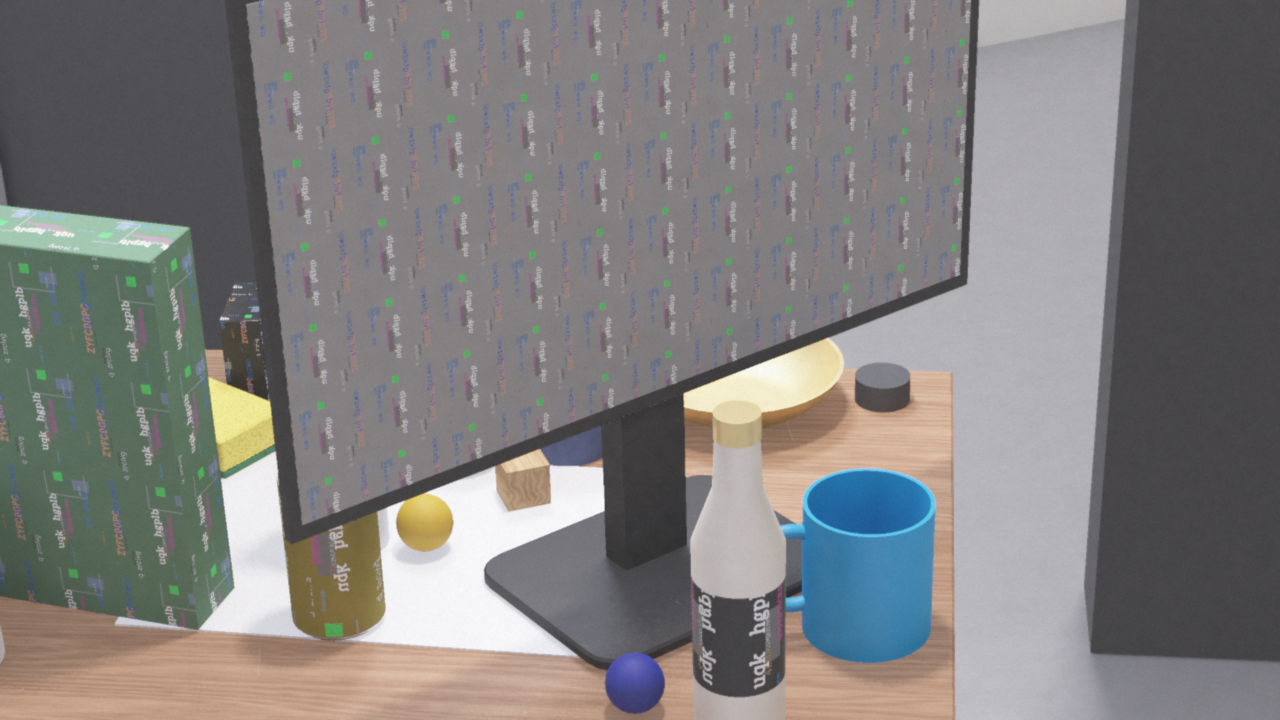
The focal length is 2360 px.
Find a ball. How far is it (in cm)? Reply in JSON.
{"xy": [634, 683], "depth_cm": 153.4}
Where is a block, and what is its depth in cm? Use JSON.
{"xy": [524, 482], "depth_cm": 177.9}
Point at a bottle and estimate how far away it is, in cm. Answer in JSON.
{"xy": [738, 580], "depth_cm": 146.2}
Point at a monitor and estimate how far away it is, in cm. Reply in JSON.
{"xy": [579, 246], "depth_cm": 153.9}
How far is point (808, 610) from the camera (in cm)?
161.5
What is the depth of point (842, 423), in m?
1.898
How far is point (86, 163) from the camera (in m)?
3.491
